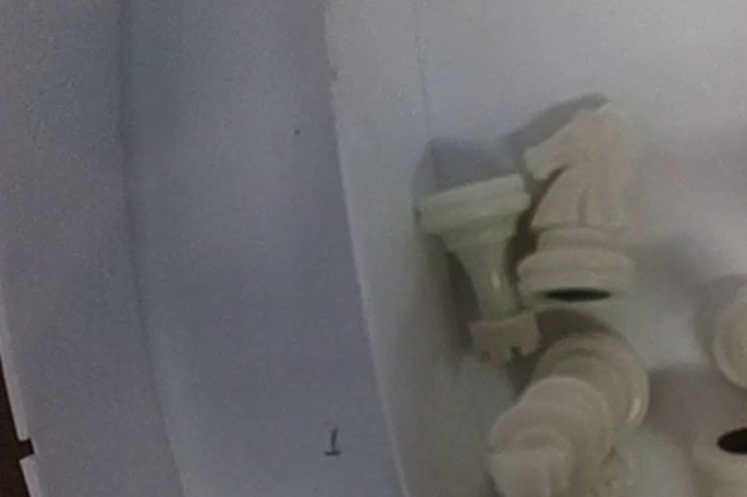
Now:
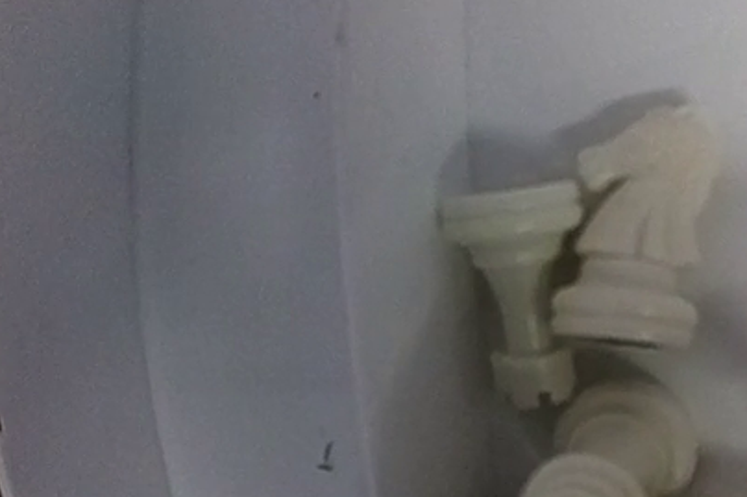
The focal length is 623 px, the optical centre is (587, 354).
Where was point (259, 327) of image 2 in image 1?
[262, 337]
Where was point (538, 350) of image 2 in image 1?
[508, 312]
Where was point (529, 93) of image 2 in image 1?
[478, 109]
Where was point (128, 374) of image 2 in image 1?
[143, 395]
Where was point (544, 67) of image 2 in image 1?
[488, 87]
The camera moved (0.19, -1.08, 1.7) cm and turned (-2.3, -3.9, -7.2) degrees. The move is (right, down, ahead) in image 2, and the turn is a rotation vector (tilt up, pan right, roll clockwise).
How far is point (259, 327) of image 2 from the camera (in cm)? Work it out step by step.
Match in image 1: (262, 337)
Lens distortion: too large to triangulate
Depth by eye ≈ 9.8 cm
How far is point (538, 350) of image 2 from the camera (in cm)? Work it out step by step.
Match in image 1: (508, 312)
Lens distortion: small
Corrected for the turn = (508, 312) rotated by (2.3, 3.9, 7.2) degrees = (558, 280)
Disparity in y = 280 − 350 = -70 px
Pixels from centre = 280 − 354 = -74 px
Depth = (focal length × move down − pixels from centre × move ahead) ÷ disparity = (623 × (-1.08) − (-74) × 1.7) ÷ (-70) = (-672.84 − (-125.8)) ÷ (-70) = -547.04 ÷ (-70) = 7.8 cm
